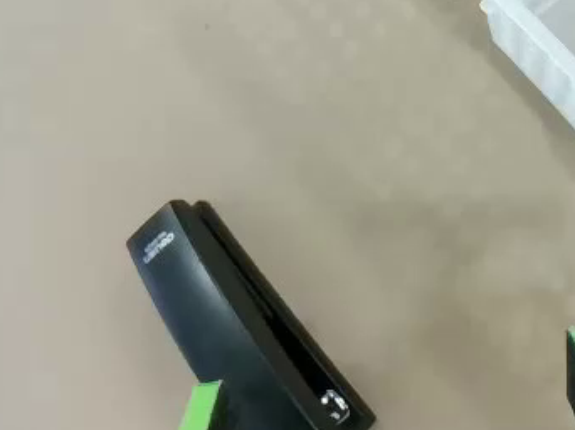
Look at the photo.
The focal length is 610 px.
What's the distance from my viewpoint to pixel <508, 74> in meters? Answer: about 0.234 m
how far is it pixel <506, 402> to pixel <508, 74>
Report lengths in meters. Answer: about 0.134 m
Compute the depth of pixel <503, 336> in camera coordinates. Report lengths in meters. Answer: about 0.228 m
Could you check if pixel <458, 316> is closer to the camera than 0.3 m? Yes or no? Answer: yes
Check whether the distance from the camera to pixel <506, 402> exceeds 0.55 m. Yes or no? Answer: no
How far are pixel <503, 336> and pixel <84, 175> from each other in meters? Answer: about 0.206 m
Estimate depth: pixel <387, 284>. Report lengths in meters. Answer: about 0.243 m
